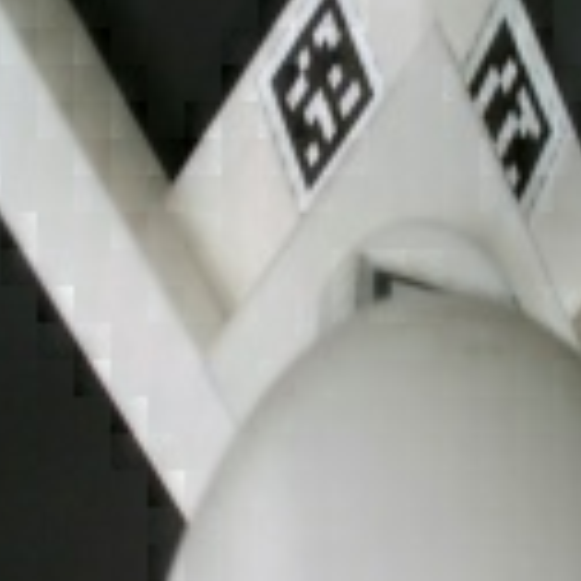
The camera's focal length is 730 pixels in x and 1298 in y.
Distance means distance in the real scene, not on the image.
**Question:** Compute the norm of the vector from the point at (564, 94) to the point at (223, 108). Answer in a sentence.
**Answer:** I get 8.7 cm.

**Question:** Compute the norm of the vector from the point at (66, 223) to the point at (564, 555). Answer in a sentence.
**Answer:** I get 13.5 cm.

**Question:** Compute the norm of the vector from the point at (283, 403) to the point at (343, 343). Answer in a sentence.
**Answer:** I get 0.7 cm.

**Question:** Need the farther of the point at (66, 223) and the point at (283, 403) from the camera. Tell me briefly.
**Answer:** the point at (66, 223)

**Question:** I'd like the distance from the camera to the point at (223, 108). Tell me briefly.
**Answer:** Around 18.7 cm.

